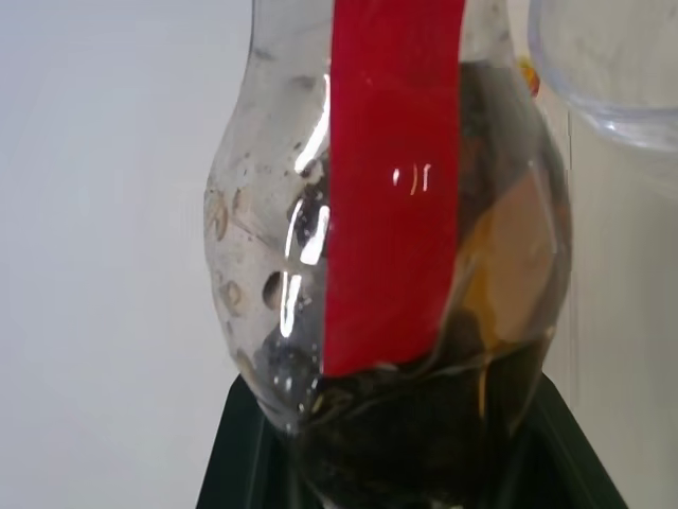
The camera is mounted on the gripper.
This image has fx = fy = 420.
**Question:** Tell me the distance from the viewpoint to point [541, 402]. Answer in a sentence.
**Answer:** Seen from the camera, point [541, 402] lies at a depth of 2.8 inches.

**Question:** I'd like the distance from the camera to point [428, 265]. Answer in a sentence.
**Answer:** Seen from the camera, point [428, 265] lies at a depth of 2.5 inches.

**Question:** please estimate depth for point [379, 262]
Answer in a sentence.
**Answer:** Point [379, 262] sits 2.5 inches from the camera.

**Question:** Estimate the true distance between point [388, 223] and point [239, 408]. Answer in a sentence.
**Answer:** A string stretched from point [388, 223] to point [239, 408] would measure 1.5 inches.

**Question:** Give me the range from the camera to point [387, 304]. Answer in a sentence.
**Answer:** The distance from the camera to point [387, 304] is 2.5 inches.

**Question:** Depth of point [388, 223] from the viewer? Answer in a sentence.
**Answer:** From the lens, point [388, 223] is about 2.5 inches away.

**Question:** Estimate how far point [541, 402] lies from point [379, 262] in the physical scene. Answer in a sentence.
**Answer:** The vector from point [379, 262] to point [541, 402] has a length of 1.5 inches.

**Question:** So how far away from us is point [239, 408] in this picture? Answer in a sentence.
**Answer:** The camera sees point [239, 408] at a depth of 2.7 inches.

